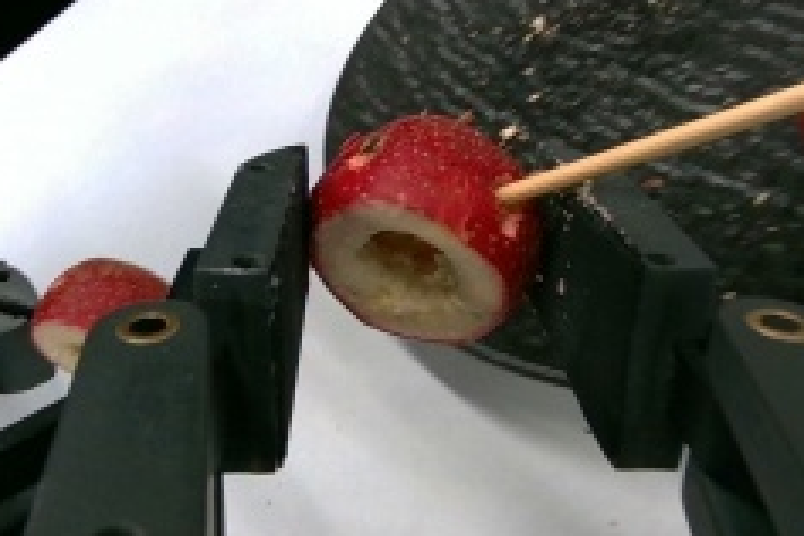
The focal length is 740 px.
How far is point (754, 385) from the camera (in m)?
0.06
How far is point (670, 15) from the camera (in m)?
0.21
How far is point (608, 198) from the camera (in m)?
0.09
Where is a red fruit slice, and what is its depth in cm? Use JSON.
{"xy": [422, 249], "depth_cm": 9.8}
